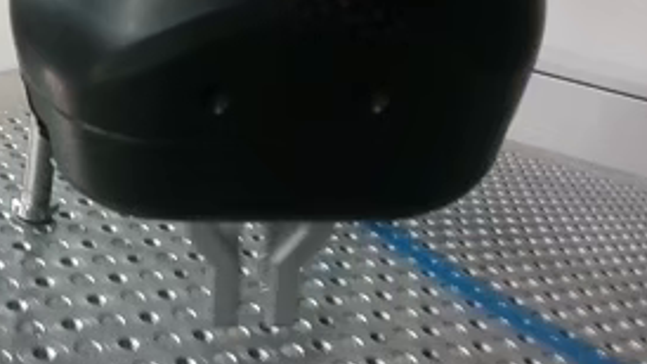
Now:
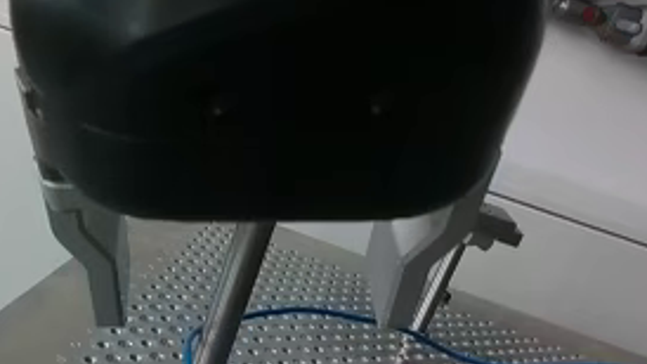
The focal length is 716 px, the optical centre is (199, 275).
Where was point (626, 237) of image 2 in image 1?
[619, 90]
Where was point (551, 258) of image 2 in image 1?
[543, 119]
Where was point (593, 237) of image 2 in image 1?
[585, 93]
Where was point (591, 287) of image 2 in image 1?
[586, 145]
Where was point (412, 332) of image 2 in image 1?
hidden
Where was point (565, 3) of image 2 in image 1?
out of view
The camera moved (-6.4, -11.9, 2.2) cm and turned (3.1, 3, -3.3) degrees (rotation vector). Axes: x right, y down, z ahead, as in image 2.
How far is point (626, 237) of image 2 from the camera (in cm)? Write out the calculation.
In image 1: (619, 90)
Lens distortion: small
Without the rotation = (619, 90) rotated by (-3.1, -3, 3.3) degrees = (574, 158)
Parallax in y = 158 - 237 = -79 px
Pixels from centre = 158 - 275 = -117 px
Depth = (focal length · move down - pixels from centre · move ahead) / parallax = (716 · (-11.9) - (-117) · 2.2) / (-79) = (-8520.4 - (-257.4)) / (-79) = -8263 / (-79) = 104.6 cm
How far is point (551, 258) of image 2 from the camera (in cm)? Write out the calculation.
In image 1: (543, 119)
Lens distortion: small
Without the rotation = (543, 119) rotated by (-3.1, -3, 3.3) degrees = (502, 181)
Parallax in y = 181 - 258 = -77 px
Pixels from centre = 181 - 275 = -94 px
Depth = (focal length · move down - pixels from centre · move ahead) / parallax = (716 · (-11.9) - (-94) · 2.2) / (-77) = (-8520.4 - (-206.8)) / (-77) = -8313.6 / (-77) = 108.0 cm
